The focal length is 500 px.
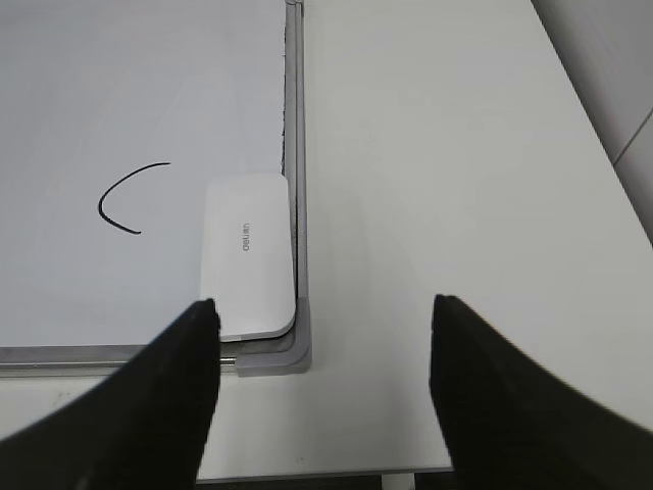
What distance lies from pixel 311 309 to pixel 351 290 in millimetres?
33

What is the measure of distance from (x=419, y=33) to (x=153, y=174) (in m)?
0.325

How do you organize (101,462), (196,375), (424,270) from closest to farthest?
(101,462), (196,375), (424,270)

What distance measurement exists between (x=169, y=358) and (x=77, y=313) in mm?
297

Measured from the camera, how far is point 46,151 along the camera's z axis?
0.435 metres

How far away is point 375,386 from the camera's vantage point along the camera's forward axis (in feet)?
1.064

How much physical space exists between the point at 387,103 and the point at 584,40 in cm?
22.2

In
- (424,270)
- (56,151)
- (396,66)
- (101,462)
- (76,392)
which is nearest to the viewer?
(101,462)

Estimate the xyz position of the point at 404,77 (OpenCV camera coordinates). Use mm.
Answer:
(76, -151, 507)

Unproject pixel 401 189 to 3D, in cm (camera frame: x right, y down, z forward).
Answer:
(6.1, -3.1, 42.1)

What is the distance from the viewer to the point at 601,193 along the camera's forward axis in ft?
1.378

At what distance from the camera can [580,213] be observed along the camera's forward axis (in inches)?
16.01

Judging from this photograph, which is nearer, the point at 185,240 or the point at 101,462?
the point at 101,462

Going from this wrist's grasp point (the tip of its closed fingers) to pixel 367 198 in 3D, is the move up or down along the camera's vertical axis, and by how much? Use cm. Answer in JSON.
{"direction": "up", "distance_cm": 4.9}

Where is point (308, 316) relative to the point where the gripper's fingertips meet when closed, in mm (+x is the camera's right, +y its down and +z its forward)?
(-13, 36, 222)

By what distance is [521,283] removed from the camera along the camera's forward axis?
0.369 m

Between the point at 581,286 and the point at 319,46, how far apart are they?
1.143 ft

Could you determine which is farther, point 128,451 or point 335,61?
point 335,61

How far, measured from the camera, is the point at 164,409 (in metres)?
0.083

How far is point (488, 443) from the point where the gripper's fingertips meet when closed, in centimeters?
4.7

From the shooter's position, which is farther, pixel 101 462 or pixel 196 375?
pixel 196 375

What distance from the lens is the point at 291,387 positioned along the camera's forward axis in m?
0.324

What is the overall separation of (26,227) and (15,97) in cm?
16.4

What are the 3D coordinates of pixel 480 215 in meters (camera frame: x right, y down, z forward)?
(0.122, -0.009, 0.405)

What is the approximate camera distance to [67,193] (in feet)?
1.340

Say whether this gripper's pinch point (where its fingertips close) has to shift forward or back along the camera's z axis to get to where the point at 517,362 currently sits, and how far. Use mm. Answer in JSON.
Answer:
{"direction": "back", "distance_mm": 34}

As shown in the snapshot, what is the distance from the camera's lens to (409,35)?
0.548 meters
